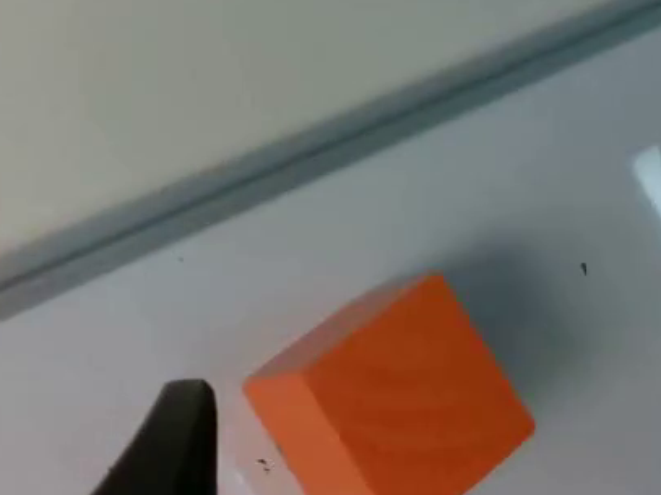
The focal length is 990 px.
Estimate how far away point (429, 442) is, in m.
0.248
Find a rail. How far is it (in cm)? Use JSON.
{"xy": [231, 185], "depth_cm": 31.1}
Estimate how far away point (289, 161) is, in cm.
32.0
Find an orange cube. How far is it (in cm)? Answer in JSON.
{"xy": [392, 408], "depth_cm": 24.7}
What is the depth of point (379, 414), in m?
0.246
